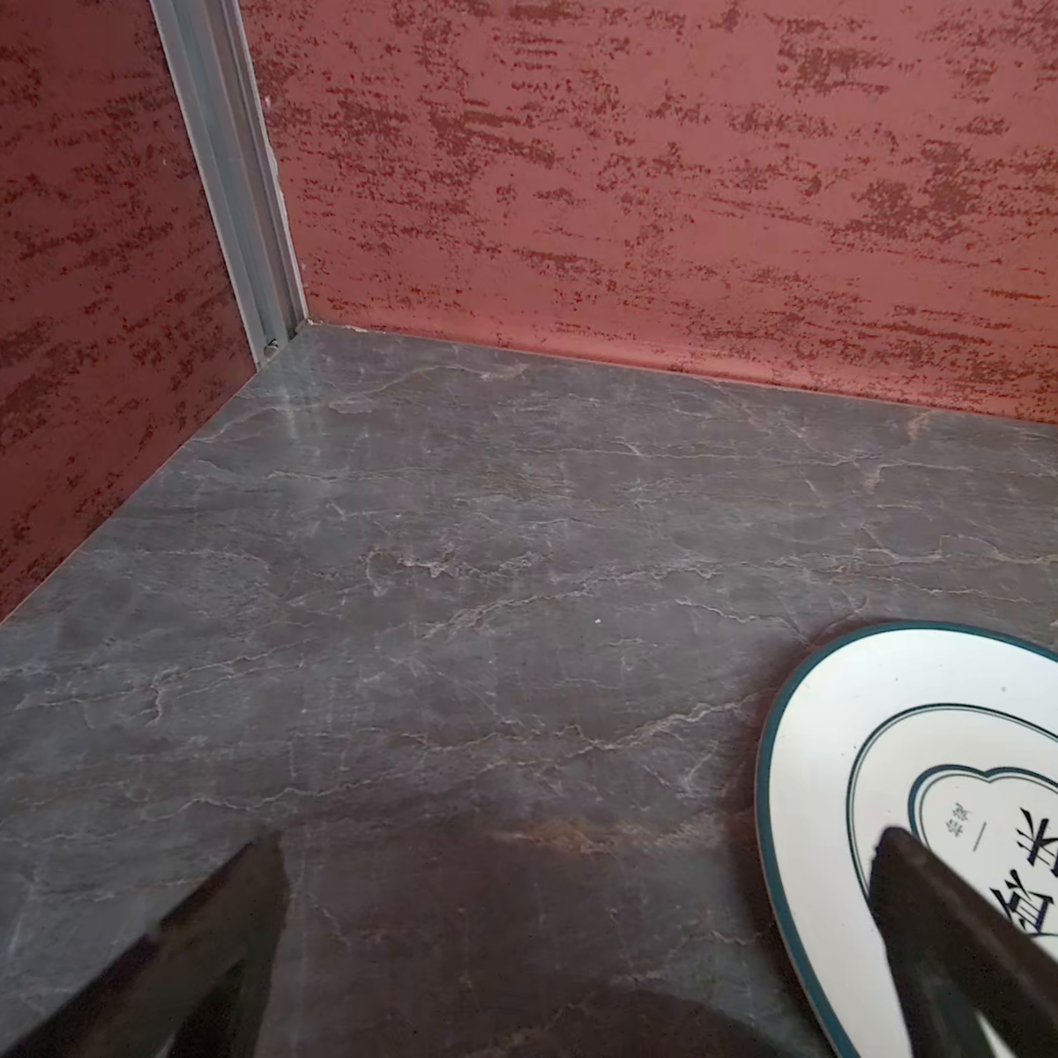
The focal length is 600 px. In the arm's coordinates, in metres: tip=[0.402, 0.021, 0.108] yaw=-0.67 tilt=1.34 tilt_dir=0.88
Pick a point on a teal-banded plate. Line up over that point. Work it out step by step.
Teal-banded plate: pixel (946, 733)
Spot straight below the gripper: (550, 1027)
Error right in the image: about 0.149 m
Error up in the image: about 0.085 m
Image right, in the arm's axes = (cos(yaw), sin(yaw)) = (cos(-0.67), sin(-0.67)) = (0.784, -0.621)
Image up, in the arm's axes = (-sin(yaw), cos(yaw)) = (0.621, 0.784)
Move = error right * image right + error up * image up = 0.149 * (0.784, -0.621) + 0.085 * (0.621, 0.784) = (0.170, -0.026) m
Goal = tip + move = (0.402, 0.021) + (0.170, -0.026) = (0.572, -0.005) m
Distance to move = sqrt(0.170^2 + (-0.026)^2) = 0.172 m
Already lined up (within 0.02 m)? 0.172 >= 0.02, so no
